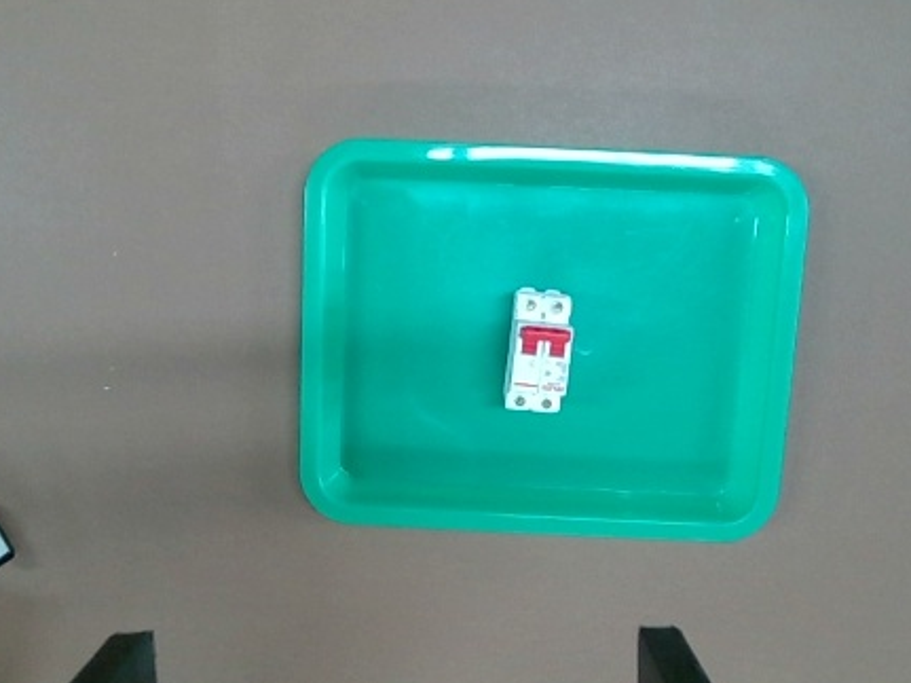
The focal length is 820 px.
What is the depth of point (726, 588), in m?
0.600
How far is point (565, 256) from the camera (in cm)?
56.7
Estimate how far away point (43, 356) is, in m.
0.586
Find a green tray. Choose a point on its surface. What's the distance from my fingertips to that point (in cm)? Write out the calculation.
Where the fingertips would meet: at (397, 643), depth ~ 16.4 cm
Green tray: at (673, 252), depth ~ 56.4 cm
Ahead = object depth - fingertip depth = 56.4 - 16.4 = 40.0 cm
Right of the fingertips ~ 16.4 cm
Down from the fingertips ~ -12.4 cm
Total distance = sqrt(ahead**2 + right**2 + down**2) = sqrt(40.0**2 + 16.4**2 + (-12.4)**2) = 45.0 cm
